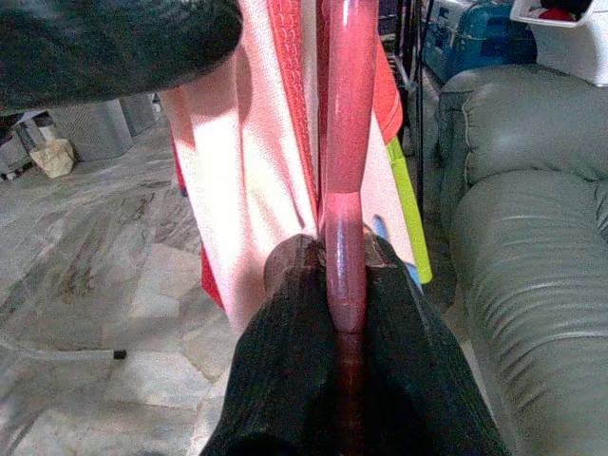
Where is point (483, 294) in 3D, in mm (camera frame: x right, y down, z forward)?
(279, 109, 586)

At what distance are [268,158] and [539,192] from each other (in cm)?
70.1

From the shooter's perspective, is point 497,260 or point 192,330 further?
point 192,330

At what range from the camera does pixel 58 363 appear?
1.036m

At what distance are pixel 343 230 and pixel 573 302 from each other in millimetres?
548

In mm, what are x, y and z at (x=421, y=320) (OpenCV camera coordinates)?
(20, 16, 63)

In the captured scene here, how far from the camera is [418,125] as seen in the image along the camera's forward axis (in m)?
0.986

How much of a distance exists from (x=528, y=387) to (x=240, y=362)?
512 millimetres

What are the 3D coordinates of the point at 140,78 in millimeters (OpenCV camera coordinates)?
(-27, -24, 62)

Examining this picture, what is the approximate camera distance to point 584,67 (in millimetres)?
755

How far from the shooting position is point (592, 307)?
0.477 meters

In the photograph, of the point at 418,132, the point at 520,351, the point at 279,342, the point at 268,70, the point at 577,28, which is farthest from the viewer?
the point at 418,132

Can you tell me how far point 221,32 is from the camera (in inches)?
2.51

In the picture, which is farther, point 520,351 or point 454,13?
point 454,13

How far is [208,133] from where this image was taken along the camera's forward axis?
9.5cm

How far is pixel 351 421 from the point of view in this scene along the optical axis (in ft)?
0.218

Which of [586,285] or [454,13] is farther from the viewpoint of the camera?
[454,13]

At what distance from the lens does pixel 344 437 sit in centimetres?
6.6

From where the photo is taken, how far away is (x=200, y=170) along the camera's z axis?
0.328ft

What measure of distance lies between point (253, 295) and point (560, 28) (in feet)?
3.154

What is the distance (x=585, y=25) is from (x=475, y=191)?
1.171ft

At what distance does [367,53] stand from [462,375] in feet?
0.177

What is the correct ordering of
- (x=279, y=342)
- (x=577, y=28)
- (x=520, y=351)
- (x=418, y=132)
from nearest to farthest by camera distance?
(x=279, y=342)
(x=520, y=351)
(x=577, y=28)
(x=418, y=132)
